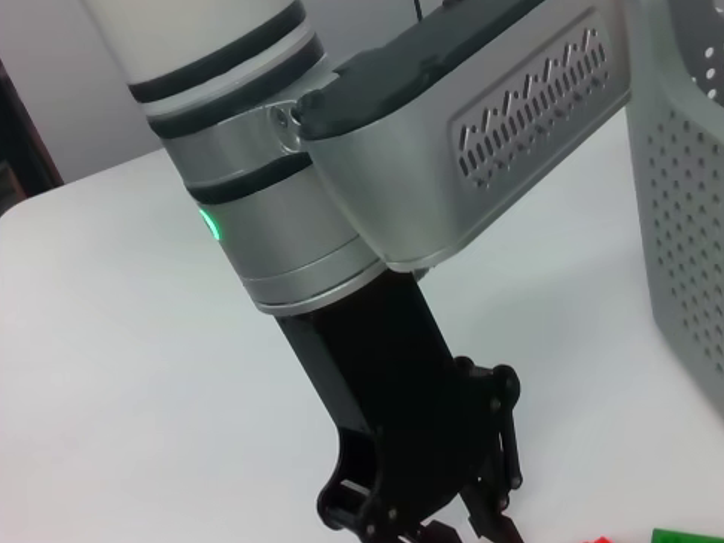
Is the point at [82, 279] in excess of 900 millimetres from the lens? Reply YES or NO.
NO
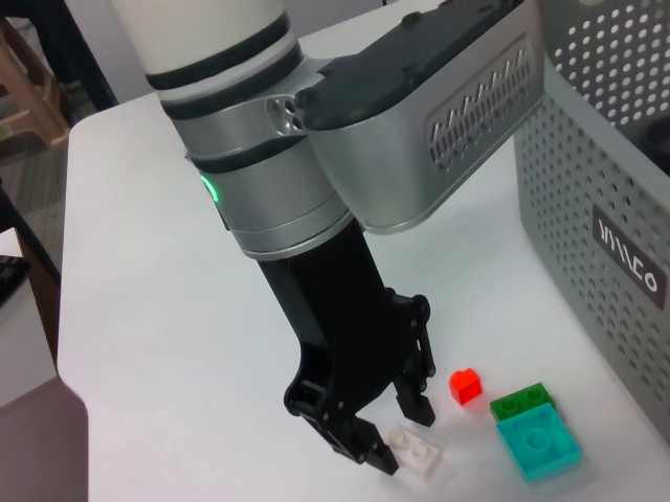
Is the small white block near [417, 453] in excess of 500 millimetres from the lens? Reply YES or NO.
NO
